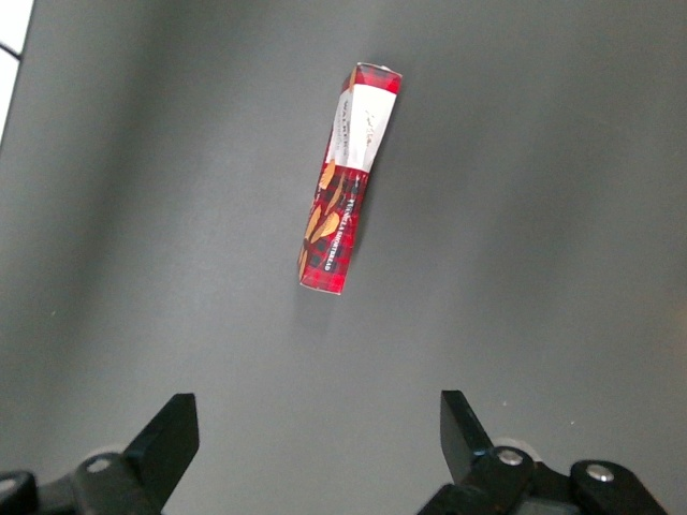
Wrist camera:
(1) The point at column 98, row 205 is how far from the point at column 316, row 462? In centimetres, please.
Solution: About 42.2 centimetres.
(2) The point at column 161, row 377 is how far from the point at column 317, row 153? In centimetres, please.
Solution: About 33.1 centimetres.
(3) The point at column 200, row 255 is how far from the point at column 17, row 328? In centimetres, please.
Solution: About 22.6 centimetres.
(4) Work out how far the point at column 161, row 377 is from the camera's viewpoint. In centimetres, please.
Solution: 51.1 centimetres, roughly.
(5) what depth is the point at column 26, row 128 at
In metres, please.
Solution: Its depth is about 0.432 metres.
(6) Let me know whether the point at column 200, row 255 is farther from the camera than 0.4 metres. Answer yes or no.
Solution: yes
